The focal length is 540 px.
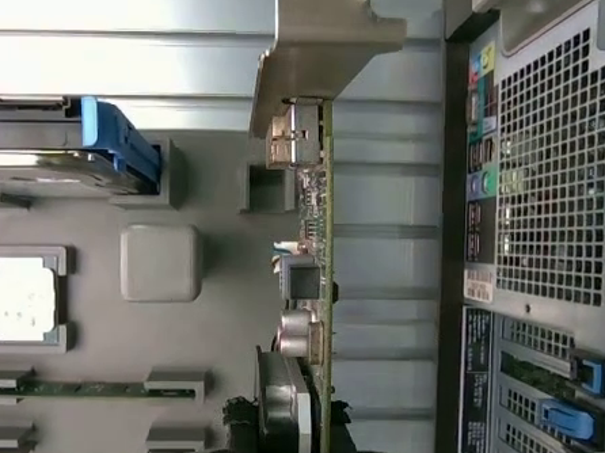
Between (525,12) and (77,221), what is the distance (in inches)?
10.86

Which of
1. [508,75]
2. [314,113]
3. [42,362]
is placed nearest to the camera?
[314,113]

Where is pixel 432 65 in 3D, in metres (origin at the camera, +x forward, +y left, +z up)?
(0.350, -0.080, 0.100)

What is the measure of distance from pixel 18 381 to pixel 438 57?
0.324 m

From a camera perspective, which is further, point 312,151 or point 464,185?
point 464,185

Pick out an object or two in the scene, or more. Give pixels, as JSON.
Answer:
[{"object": "silver metal end bracket", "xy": [320, 48]}]

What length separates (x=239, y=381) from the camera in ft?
1.081

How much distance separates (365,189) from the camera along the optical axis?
34.5 centimetres

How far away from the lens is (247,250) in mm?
332

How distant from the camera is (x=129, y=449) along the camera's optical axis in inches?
12.54

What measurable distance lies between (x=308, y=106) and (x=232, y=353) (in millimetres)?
230

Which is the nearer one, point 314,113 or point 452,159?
point 314,113

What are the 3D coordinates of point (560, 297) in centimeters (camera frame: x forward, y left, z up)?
(23.9, -11.1, -3.1)

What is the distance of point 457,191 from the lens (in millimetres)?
335

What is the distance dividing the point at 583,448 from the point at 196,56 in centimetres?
29.1

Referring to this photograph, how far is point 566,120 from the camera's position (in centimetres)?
24.2

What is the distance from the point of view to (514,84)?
0.283 meters

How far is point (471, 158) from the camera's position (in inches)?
12.97
